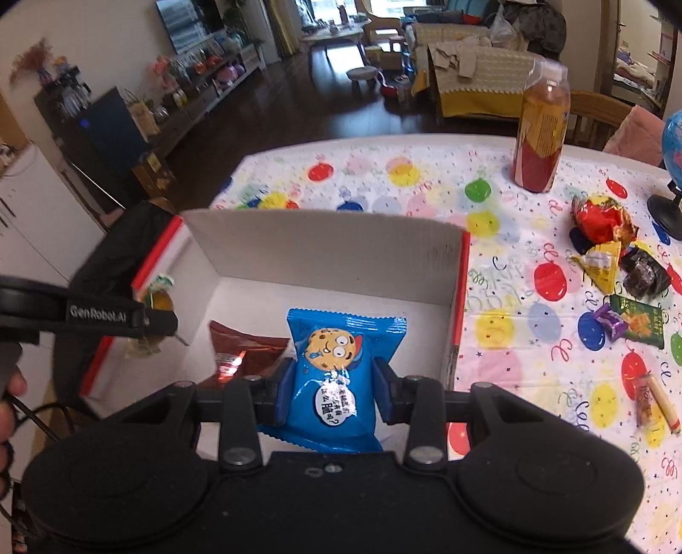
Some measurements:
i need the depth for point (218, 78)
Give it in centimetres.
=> 270 centimetres.
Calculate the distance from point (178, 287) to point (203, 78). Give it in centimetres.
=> 321 centimetres.
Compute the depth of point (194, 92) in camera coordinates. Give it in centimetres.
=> 234 centimetres.
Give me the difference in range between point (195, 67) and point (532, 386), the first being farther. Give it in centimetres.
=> 217 centimetres.
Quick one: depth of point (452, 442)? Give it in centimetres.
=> 23 centimetres.
